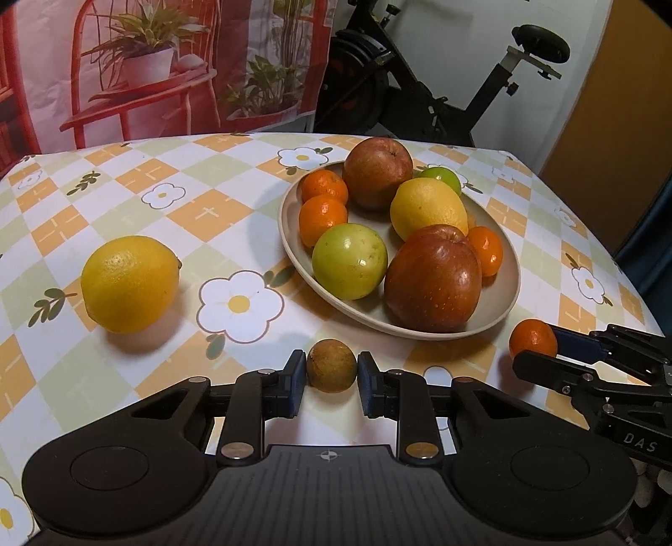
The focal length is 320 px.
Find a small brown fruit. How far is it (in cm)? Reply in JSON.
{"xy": [332, 372], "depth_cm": 13.9}
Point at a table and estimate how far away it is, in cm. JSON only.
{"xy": [76, 219], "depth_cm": 21.9}
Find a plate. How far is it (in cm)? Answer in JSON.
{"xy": [502, 303], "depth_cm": 20.1}
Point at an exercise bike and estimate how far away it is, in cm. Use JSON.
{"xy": [455, 126], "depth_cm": 96.6}
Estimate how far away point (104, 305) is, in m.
0.133
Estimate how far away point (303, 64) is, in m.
0.919
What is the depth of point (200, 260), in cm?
21.2
